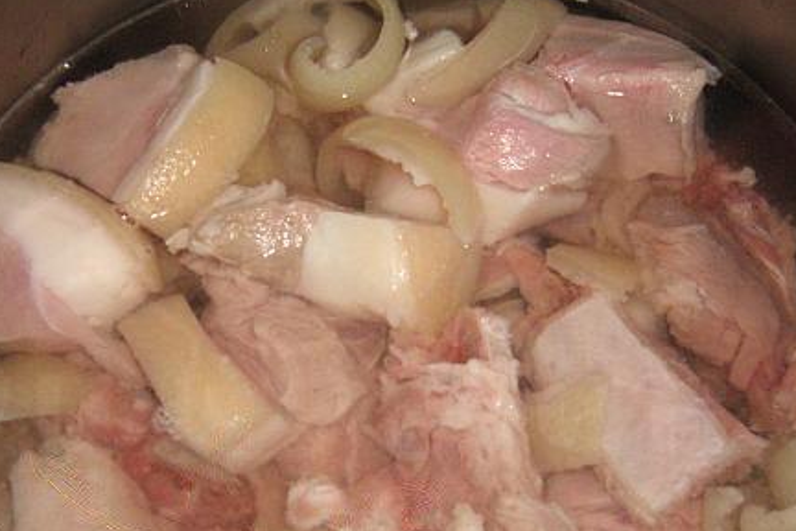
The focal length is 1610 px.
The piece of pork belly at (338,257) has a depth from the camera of 35.1 cm.
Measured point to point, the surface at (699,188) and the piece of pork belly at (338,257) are 8.8 cm apart.
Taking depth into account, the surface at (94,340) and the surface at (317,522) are 6.6 cm apart.
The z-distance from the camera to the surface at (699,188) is 37.3 cm.
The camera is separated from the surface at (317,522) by 33.4 cm.
